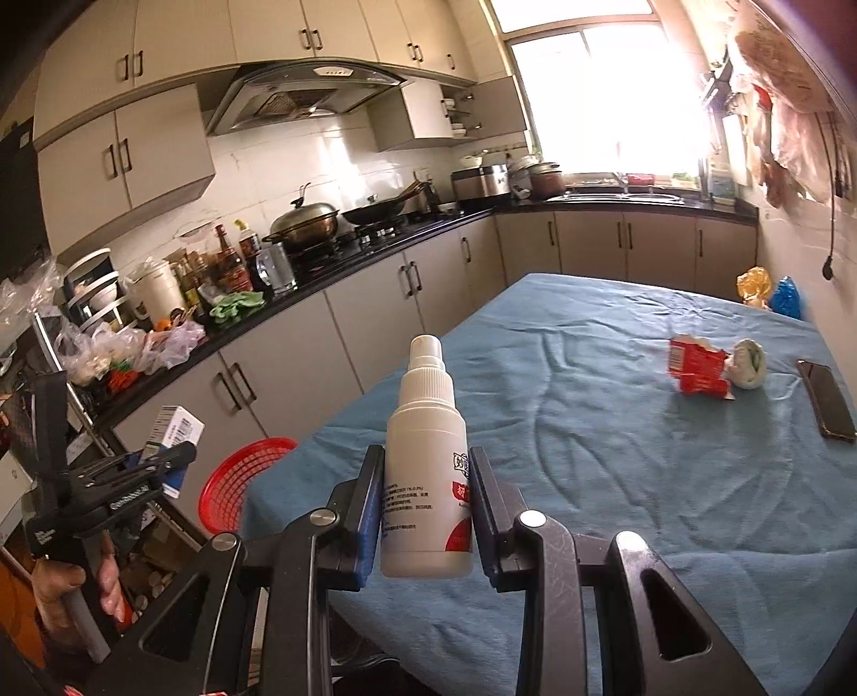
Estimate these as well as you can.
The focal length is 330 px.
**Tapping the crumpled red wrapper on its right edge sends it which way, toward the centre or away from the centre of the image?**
toward the centre

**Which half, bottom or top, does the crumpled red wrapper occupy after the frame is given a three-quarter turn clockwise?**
top

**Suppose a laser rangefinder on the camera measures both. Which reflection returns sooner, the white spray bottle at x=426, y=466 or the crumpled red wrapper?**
the white spray bottle

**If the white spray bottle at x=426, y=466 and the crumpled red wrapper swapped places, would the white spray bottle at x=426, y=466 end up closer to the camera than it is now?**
no

